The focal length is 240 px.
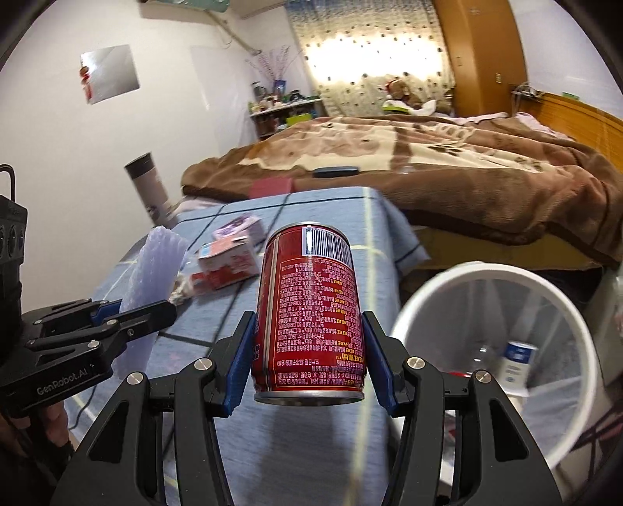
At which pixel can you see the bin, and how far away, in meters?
[413,311], 0.205 meters

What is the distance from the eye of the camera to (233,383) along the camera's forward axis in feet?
0.235

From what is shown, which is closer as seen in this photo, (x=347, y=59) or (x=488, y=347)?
(x=488, y=347)

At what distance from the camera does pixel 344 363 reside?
0.085 meters

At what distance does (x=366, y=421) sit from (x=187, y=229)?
500 mm

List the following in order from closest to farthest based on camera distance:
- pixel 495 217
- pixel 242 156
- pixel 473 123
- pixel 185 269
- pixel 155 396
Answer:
pixel 155 396 < pixel 185 269 < pixel 495 217 < pixel 242 156 < pixel 473 123

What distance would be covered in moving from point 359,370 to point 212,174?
0.915 m

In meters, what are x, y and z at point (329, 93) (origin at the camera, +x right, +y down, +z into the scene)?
(0.254, -1.730, 2.089)

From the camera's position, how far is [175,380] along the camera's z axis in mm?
64

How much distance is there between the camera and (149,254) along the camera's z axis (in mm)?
135

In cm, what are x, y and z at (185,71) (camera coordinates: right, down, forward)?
(-91.2, -143.1, 124.1)

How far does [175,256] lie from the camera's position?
150mm

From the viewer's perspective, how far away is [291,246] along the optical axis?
113 millimetres

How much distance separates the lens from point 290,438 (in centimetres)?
14.2

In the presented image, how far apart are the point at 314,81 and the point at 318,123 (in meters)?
1.046

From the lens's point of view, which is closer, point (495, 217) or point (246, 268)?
point (246, 268)

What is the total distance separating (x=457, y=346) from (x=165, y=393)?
31.0 centimetres

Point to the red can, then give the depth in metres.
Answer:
(310, 311), 0.093 metres

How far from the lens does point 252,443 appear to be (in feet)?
0.468

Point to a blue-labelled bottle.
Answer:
(516,362)
